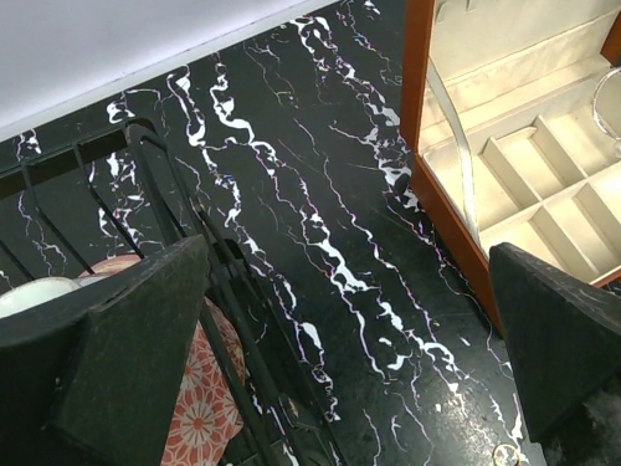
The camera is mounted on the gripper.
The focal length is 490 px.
how much left or right till im lined up with the brown box at (521,16)
I need it in millimeters. No need to be exact. right 131
Okay so which is closer to the fingers, the patterned cloth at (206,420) or the marble at (277,124)? patterned cloth
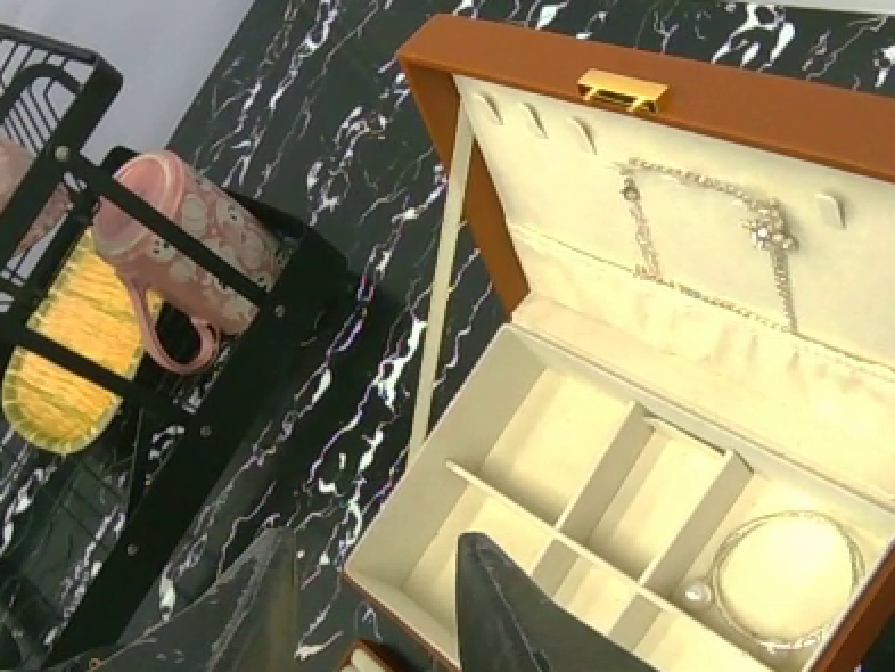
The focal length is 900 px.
how much left or right till im lined up with the brown box at (748,263)
I need it in millimeters. No need to be exact. right 143
